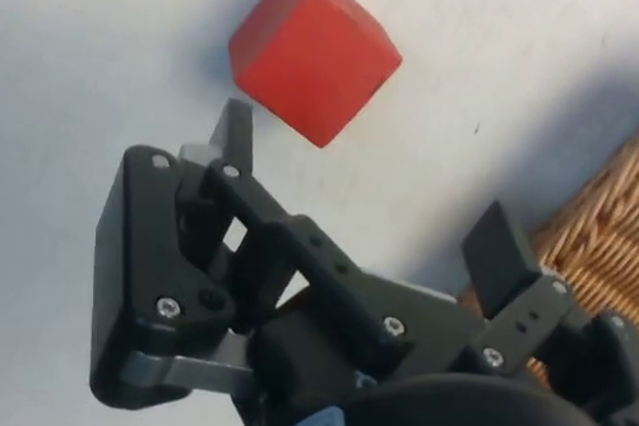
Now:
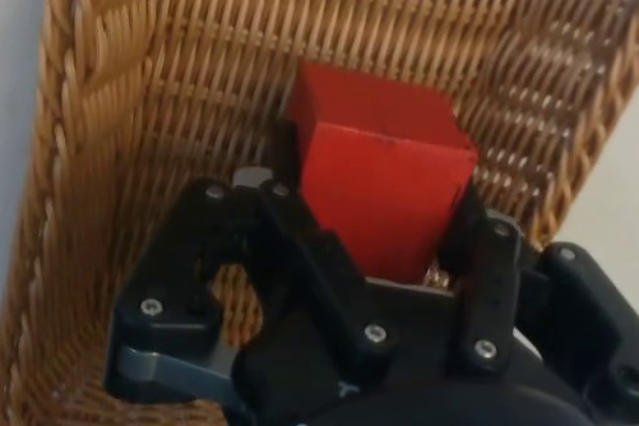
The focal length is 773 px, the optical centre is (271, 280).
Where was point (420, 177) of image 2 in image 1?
out of view
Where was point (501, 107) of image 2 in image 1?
out of view
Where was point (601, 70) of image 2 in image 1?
out of view
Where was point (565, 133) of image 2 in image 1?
out of view
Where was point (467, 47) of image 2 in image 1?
out of view
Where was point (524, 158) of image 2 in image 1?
out of view
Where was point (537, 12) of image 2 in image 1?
out of view
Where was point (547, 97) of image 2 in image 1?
out of view
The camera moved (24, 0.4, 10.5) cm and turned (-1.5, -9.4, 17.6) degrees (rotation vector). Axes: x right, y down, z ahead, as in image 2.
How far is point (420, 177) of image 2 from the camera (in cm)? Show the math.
Same point in image 1: out of view, so can't triangulate
Depth by eye ≈ 20.4 cm
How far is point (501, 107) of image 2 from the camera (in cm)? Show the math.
Same point in image 1: out of view, so can't triangulate
Depth by eye ≈ 29.7 cm
